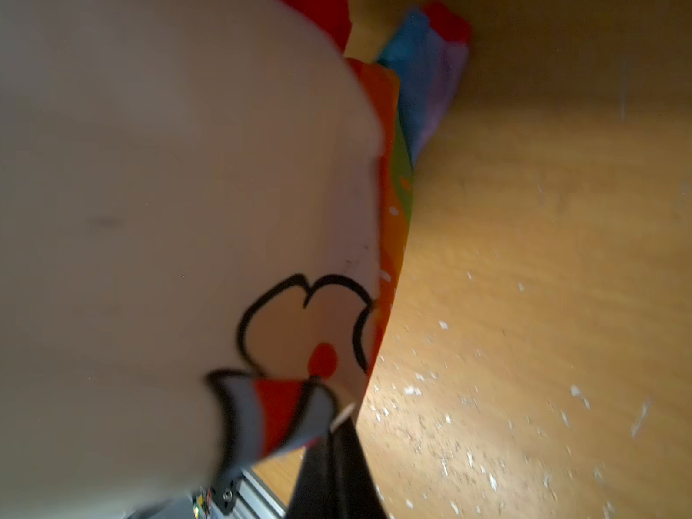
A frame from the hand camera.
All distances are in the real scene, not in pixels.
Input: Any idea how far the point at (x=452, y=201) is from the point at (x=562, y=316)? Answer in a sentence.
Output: In the real scene, the point at (x=452, y=201) and the point at (x=562, y=316) are separated by 14.4 centimeters, point to point.
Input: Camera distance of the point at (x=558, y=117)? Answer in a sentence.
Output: The point at (x=558, y=117) has a depth from the camera of 28.7 centimeters.
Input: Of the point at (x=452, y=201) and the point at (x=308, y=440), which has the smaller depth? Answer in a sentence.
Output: Weighing the point at (x=452, y=201) against the point at (x=308, y=440) for camera distance, the nearer is the point at (x=308, y=440).
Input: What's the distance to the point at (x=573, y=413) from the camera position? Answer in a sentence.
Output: The camera's distance to the point at (x=573, y=413) comes out to 26.9 centimeters.
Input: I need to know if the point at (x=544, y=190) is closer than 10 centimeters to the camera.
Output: no
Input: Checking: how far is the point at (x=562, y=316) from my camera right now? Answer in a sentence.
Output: The point at (x=562, y=316) is at a depth of 27.6 centimeters.
